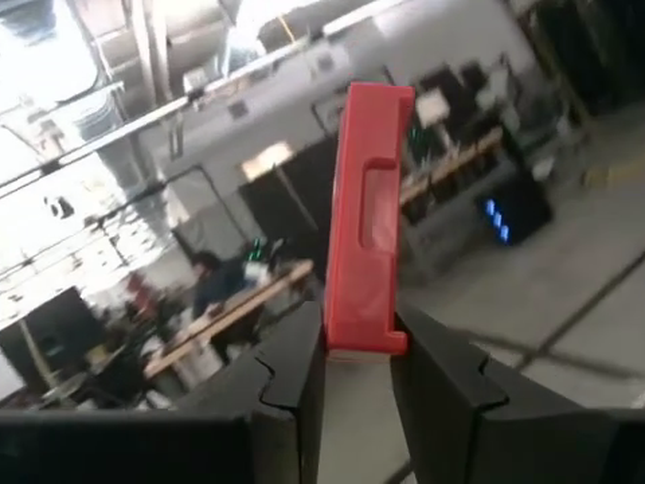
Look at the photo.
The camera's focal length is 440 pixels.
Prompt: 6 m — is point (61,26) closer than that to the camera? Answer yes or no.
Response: Yes

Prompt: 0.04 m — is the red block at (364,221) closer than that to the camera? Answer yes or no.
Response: No

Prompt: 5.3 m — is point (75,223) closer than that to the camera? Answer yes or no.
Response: Yes

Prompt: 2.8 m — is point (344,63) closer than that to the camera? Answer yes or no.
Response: No

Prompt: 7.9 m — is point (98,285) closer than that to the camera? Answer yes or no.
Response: Yes

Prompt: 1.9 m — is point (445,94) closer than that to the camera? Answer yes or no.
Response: No

